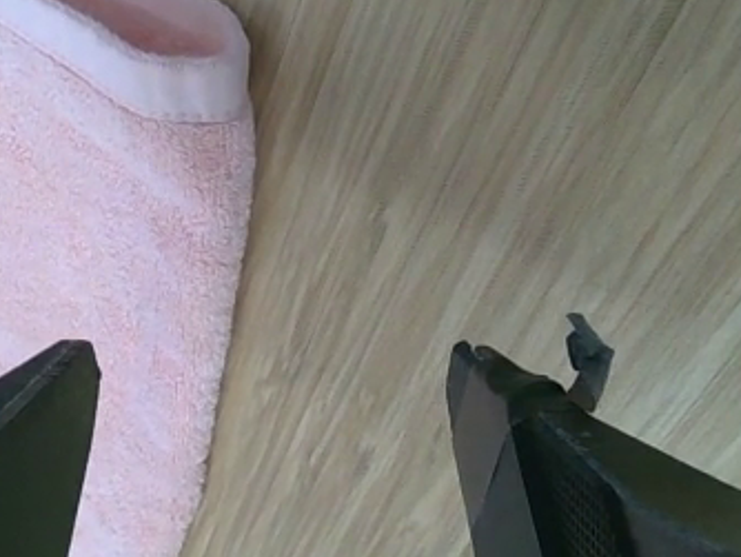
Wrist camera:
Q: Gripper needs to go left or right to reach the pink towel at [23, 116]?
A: Left.
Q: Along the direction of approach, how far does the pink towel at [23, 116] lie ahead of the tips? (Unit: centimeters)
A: 10.4 centimeters.
